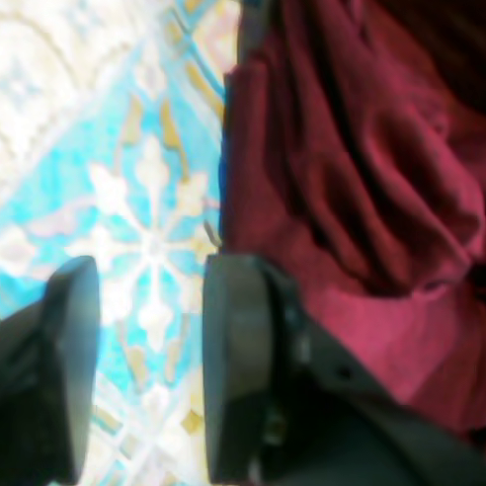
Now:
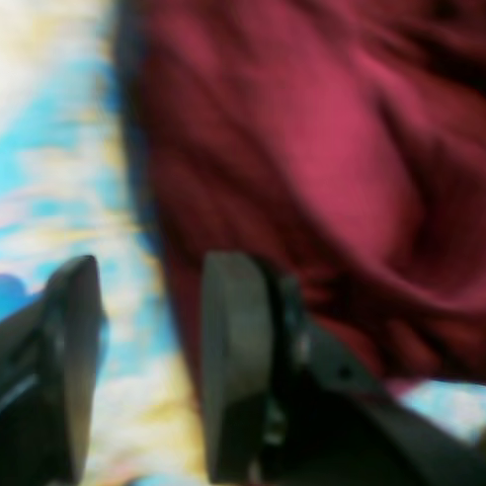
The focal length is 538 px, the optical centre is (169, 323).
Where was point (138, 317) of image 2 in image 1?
[171, 329]
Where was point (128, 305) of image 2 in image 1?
[162, 318]
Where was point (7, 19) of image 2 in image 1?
[68, 41]
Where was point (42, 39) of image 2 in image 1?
[99, 61]
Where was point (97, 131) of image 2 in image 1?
[143, 150]
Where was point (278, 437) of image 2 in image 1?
on the gripper
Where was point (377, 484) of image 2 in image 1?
on the gripper
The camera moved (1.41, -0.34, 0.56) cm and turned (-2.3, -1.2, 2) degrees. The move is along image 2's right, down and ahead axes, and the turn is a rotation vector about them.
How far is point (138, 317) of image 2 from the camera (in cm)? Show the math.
Same point in image 1: (171, 329)
Lens distortion: small
Without the rotation = (171, 329) rotated by (2.3, 1.2, -2) degrees = (182, 307)
Shift in x = 182 - 138 = 44 px
Pixels from centre = 182 - 169 = 13 px
Depth = (focal length × move right - pixels from centre × move ahead) / shift = (538 × 1.41 - 13 × 0.56) / 44 = (758.58 - 7.28) / 44 = 751.3 / 44 = 17.1 cm
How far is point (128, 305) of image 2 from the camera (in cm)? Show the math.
Same point in image 1: (162, 318)
Lens distortion: small
Without the rotation = (162, 318) rotated by (2.3, 1.2, -2) degrees = (173, 296)
Shift in x = 173 - 128 = 45 px
Pixels from centre = 173 - 169 = 4 px
Depth = (focal length × move right - pixels from centre × move ahead) / shift = (538 × 1.41 - 4 × 0.56) / 45 = (758.58 - 2.24) / 45 = 756.34 / 45 = 16.8 cm
